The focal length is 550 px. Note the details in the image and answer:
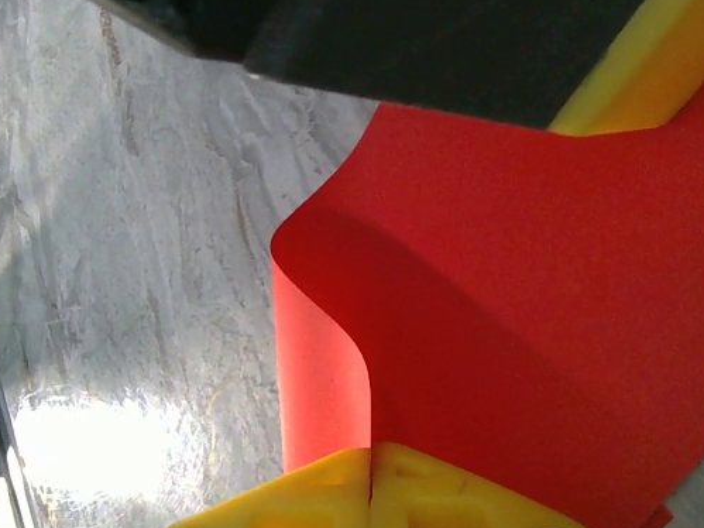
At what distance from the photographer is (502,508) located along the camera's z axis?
2.69 inches

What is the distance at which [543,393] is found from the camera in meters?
0.10

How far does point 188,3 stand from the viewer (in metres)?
0.06

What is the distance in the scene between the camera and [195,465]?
0.17 m

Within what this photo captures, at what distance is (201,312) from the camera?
0.593ft

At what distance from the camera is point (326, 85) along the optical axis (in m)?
0.06

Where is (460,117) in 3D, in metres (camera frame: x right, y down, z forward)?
(0.023, -0.031, 0.118)

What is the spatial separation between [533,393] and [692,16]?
0.07 m

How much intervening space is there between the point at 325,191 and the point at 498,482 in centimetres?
8.1

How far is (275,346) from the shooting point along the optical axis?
15.3 centimetres

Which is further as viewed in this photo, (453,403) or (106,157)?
(106,157)

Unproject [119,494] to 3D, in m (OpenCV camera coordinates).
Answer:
(-0.086, 0.085, 0.204)

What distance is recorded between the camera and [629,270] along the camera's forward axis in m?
0.09

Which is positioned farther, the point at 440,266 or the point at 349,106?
the point at 349,106

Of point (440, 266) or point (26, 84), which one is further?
point (26, 84)

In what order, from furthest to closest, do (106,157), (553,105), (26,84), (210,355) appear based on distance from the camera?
(26,84), (106,157), (210,355), (553,105)

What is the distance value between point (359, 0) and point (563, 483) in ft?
0.28

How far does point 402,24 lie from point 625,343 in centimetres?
6.5

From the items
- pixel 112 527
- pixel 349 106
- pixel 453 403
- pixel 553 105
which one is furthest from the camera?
pixel 112 527

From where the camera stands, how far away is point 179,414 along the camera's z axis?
0.18 meters

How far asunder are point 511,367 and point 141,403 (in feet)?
0.48

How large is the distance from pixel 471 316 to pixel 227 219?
9.4 cm

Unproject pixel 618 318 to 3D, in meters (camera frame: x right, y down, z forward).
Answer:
(0.045, 0.009, 0.091)
